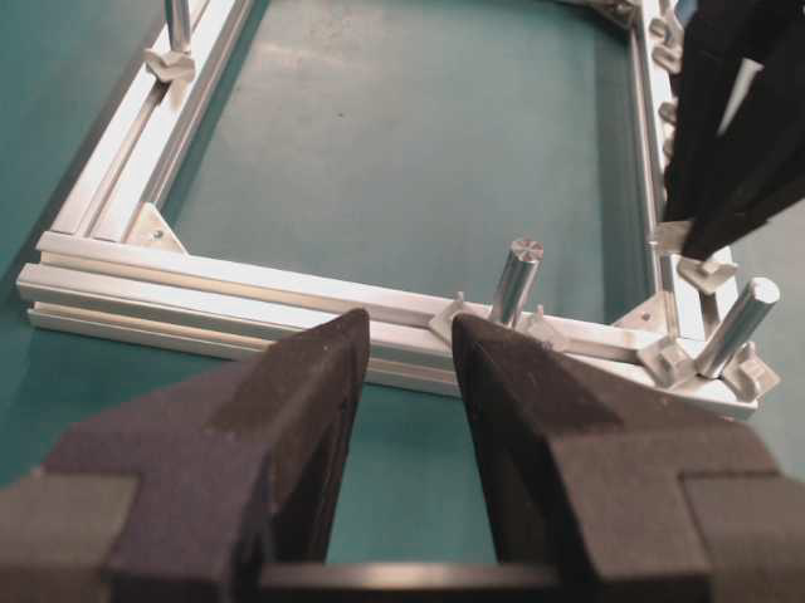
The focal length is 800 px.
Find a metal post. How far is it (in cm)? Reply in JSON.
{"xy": [518, 277], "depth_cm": 30.0}
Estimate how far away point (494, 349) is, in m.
0.120
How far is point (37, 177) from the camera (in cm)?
39.6
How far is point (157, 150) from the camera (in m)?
0.382
